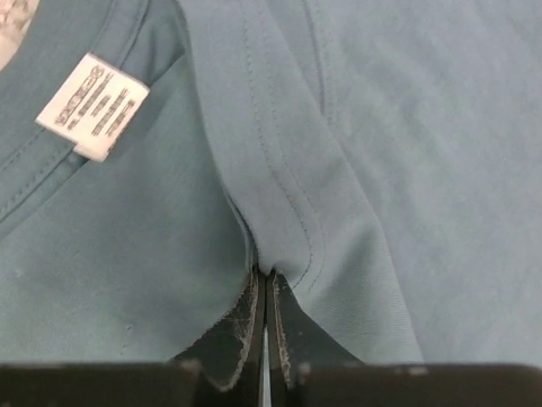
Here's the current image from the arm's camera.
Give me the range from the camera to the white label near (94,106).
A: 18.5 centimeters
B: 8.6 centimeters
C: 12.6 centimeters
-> C
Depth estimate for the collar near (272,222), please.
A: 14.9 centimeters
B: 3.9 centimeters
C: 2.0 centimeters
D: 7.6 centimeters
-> A
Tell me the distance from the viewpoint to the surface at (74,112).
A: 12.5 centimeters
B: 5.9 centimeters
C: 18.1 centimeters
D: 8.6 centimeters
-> A
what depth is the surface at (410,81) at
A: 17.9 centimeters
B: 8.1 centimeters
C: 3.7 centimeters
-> A
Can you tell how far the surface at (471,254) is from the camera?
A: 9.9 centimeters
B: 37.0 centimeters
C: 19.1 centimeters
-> C
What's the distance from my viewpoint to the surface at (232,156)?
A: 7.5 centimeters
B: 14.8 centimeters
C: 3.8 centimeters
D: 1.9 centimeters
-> B
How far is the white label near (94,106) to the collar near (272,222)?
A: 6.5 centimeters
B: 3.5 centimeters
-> A
